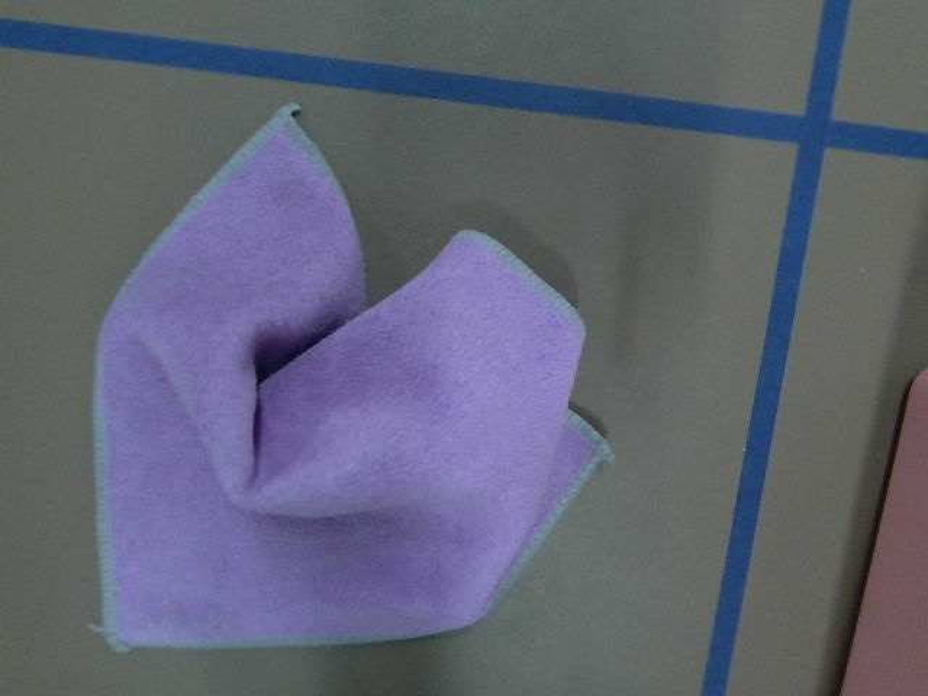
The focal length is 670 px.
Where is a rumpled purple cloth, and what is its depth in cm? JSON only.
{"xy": [332, 450], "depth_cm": 20.3}
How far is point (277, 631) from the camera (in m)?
0.273
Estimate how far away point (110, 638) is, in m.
0.273
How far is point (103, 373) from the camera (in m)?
0.252
